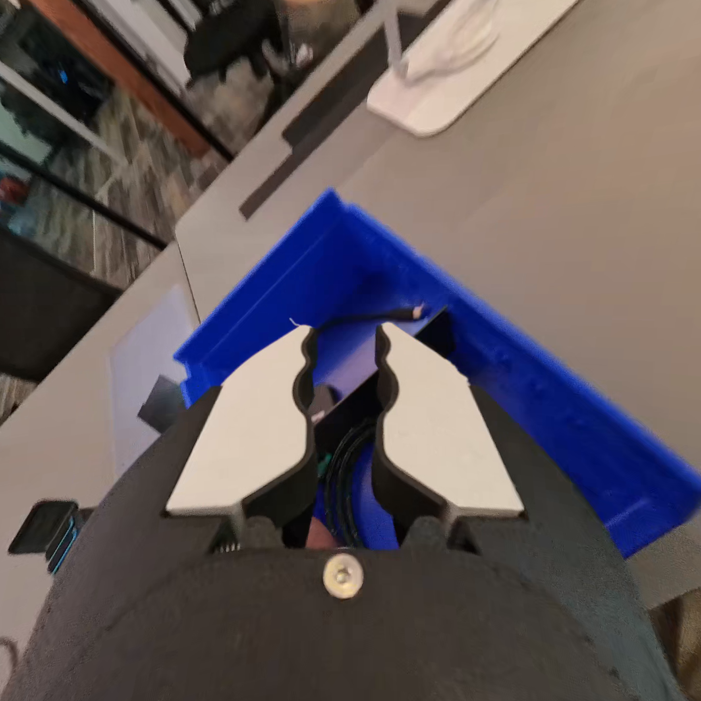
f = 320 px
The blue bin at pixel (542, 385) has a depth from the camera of 17 cm.
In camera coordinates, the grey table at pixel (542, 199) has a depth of 28 cm.
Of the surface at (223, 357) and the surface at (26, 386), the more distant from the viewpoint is the surface at (26, 386).
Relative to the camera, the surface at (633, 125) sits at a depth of 27 cm.
